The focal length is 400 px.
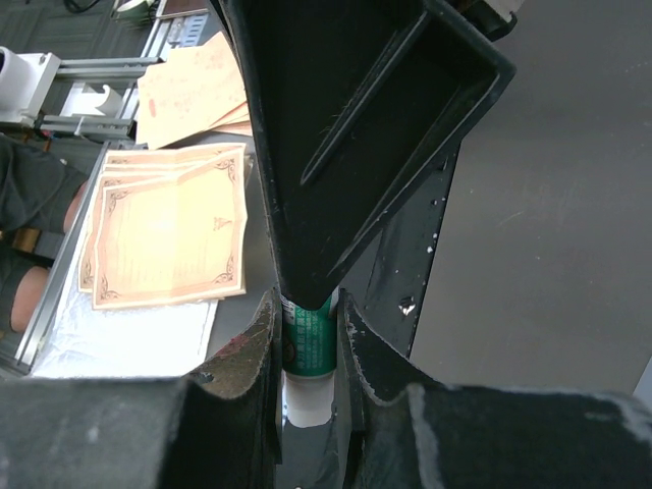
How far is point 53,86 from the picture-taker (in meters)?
0.761

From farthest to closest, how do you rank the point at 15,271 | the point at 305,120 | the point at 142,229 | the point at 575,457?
the point at 15,271
the point at 142,229
the point at 305,120
the point at 575,457

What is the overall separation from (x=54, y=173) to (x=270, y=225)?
29.97 inches

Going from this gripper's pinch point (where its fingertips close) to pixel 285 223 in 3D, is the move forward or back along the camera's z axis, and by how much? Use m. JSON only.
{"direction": "back", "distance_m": 0.044}

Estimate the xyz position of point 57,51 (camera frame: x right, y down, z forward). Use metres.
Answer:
(-1.606, -1.176, 2.361)

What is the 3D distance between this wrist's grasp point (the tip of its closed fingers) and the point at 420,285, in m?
0.309

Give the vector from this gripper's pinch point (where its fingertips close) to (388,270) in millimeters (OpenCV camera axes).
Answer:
(74, 5, 303)

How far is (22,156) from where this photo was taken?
689mm

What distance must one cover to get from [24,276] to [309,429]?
57.0 centimetres

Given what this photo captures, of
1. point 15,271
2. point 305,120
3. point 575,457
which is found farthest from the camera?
point 15,271

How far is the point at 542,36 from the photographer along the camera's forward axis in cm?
46.6

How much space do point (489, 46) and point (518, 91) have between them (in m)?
0.438

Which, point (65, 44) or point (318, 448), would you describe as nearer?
point (318, 448)

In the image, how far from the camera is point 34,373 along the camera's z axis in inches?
22.67

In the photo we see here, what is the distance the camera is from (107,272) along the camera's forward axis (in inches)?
22.10

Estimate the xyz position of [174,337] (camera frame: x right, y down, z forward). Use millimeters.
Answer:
(-198, 117, 520)

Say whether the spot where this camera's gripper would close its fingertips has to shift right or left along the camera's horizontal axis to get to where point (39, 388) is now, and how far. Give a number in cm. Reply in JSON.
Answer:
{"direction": "left", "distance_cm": 2.0}

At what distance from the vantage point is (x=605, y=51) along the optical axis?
0.435 meters

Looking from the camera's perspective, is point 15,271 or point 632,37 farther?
point 15,271

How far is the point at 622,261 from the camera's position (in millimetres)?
376

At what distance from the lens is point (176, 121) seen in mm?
610

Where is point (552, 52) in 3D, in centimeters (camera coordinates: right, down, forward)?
(26.2, -22.6, 45.7)

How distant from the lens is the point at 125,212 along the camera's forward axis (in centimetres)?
58.2

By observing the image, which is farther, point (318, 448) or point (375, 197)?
point (318, 448)

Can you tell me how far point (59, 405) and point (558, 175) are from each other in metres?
0.478

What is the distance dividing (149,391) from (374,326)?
1.379ft

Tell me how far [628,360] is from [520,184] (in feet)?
0.640
